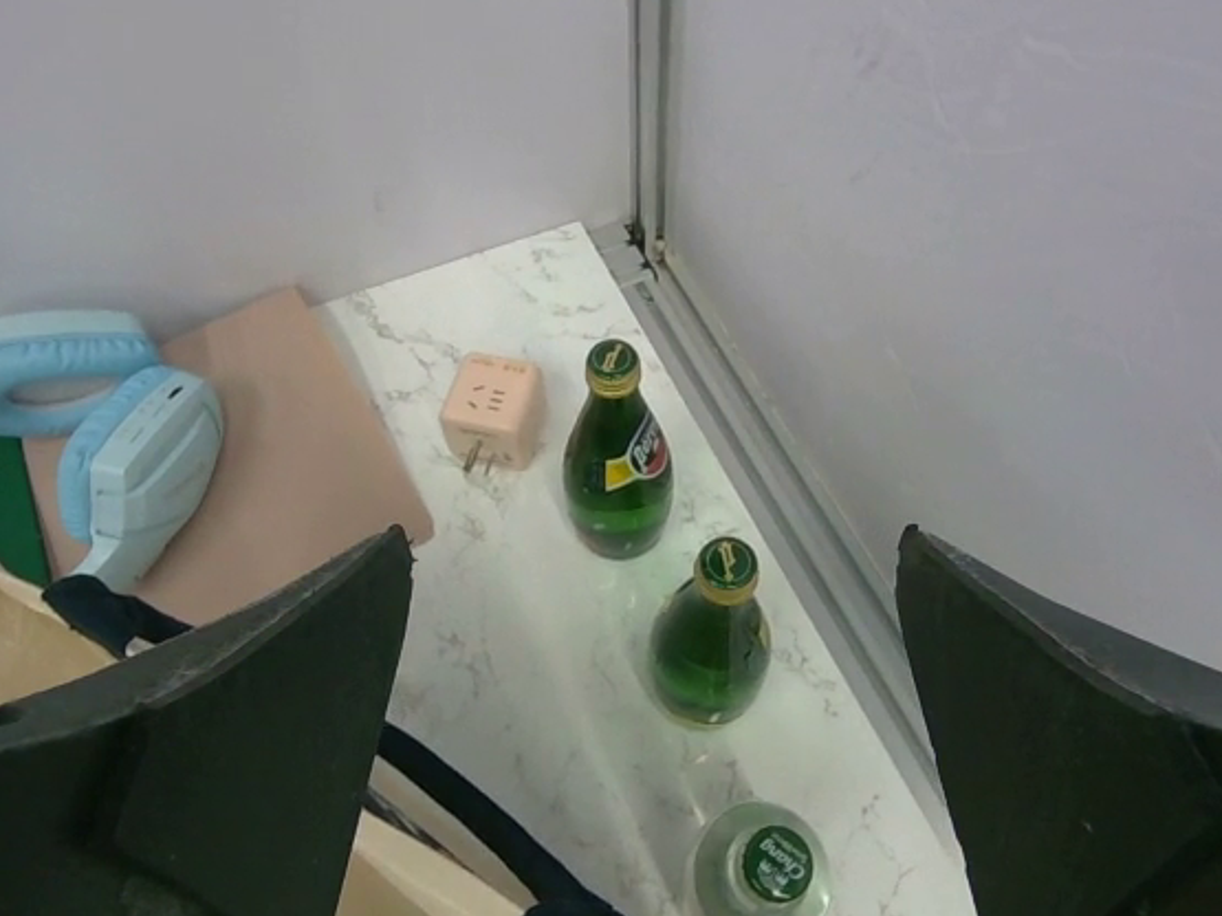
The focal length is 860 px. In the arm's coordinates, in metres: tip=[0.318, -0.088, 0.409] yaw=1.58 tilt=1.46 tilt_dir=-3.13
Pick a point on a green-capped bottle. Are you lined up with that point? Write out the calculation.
Green-capped bottle: pixel (617, 478)
Going straight down, the gripper lands at: (659, 864)
Error right in the image ≈ -0.022 m
Error up in the image ≈ 0.181 m
Image right, in the arm's axes = (cos(yaw), sin(yaw)) = (cos(1.58), sin(1.58)) = (-0.009, 1.000)
Image up, in the arm's axes = (-sin(yaw), cos(yaw)) = (-1.000, -0.009)
Move = error right × image right + error up × image up = -0.022 × (-0.009, 1.000) + 0.181 × (-1.000, -0.009) = (-0.181, -0.024) m
New position = tip + move = (0.318, -0.088) + (-0.181, -0.024) = (0.137, -0.112) m
Length of the move = √((-0.181)² + (-0.024)²) = 0.183 m
Lined up (within 0.02 m)? 0.183 ≥ 0.02, so no
